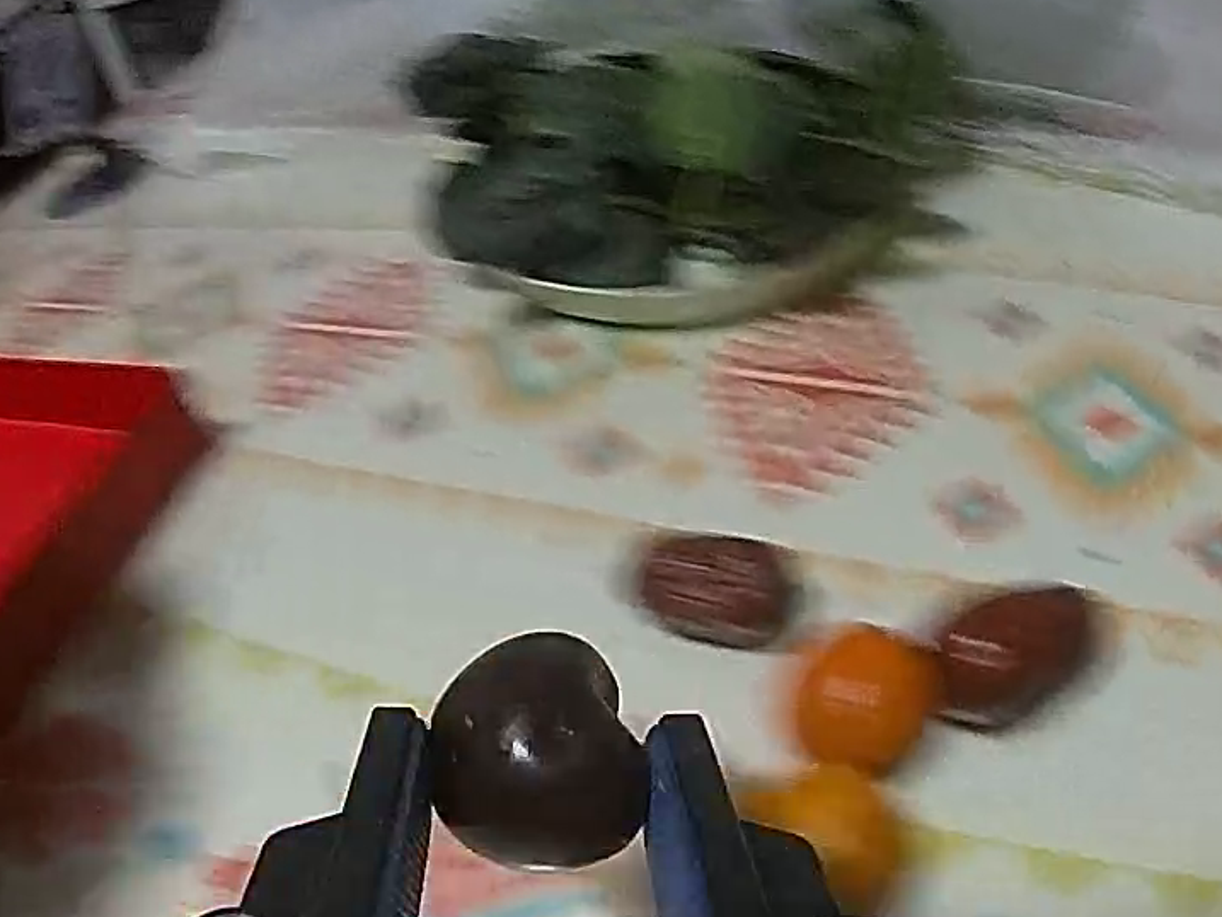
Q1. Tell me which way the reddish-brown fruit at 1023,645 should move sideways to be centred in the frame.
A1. Left

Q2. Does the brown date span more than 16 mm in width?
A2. Yes

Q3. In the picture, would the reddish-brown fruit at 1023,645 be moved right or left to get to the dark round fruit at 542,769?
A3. Left

